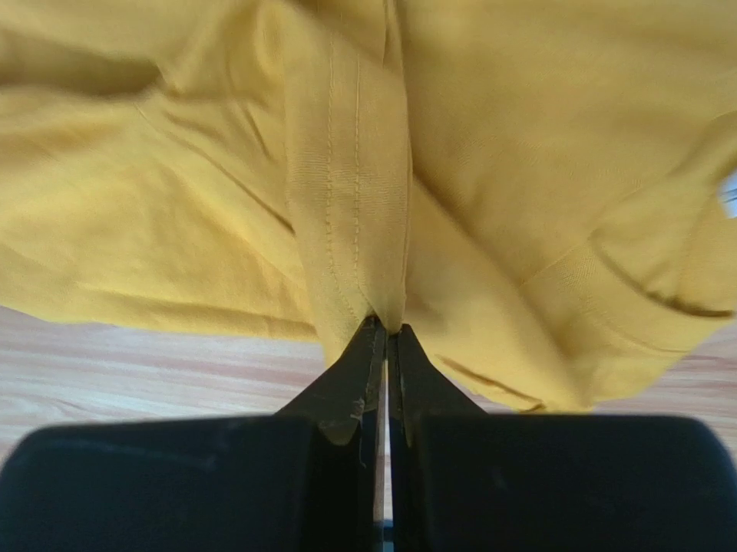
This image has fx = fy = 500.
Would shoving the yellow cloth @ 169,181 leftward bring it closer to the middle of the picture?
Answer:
No
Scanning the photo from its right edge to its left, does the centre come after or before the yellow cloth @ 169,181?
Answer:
Before
